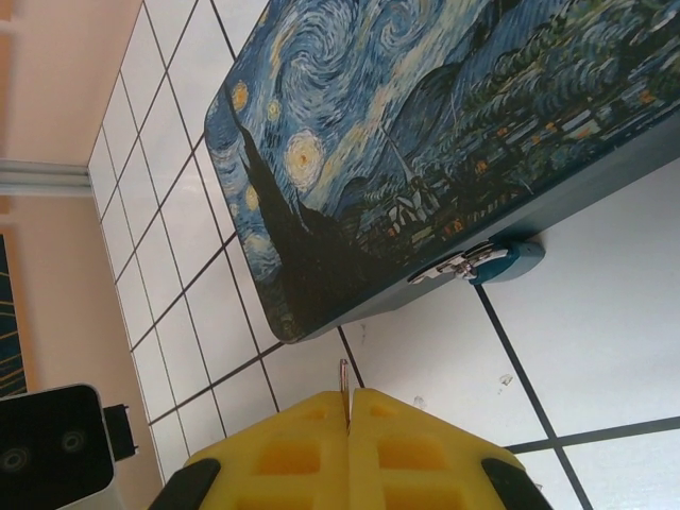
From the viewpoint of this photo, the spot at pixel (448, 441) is 6.7 centimeters away.
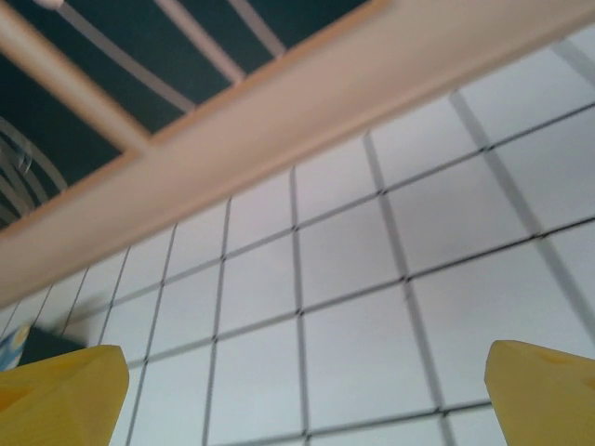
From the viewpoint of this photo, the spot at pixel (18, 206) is 55.0 centimeters away.
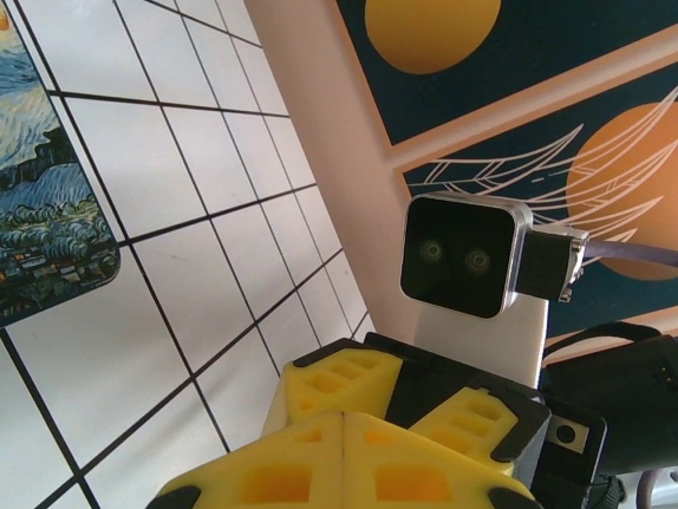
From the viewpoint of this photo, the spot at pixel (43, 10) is 30.1 centimeters away.
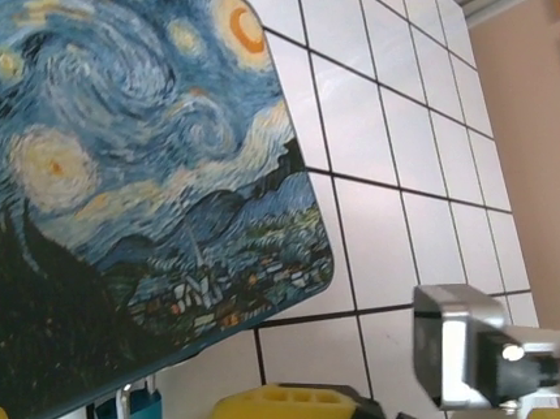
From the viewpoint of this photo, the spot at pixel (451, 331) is 17.6 centimeters away.
